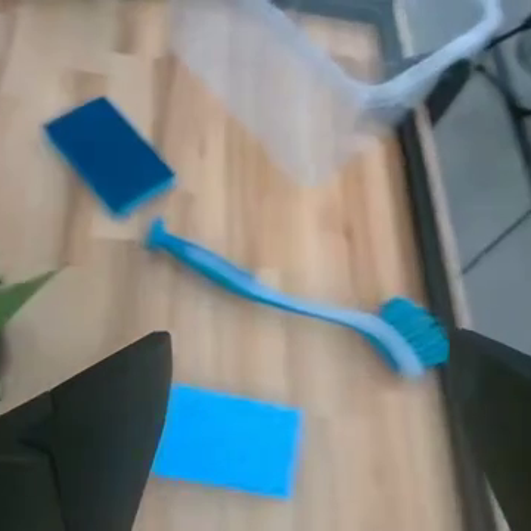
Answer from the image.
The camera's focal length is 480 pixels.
**Question:** If the image were flipped left-to-right, on which side of the blue brush at (x=401, y=331) would the blue sponge at (x=117, y=162) be, right or left?
**Answer:** Right

**Question:** Would moving the blue sponge at (x=117, y=162) rightward in the camera view bring it horizontally closer to the blue brush at (x=401, y=331)?
**Answer:** Yes

**Question:** Measuring distance in pixels from the image's bottom edge, which of the blue brush at (x=401, y=331) or the blue sponge at (x=117, y=162) is closer?
**Answer:** The blue brush

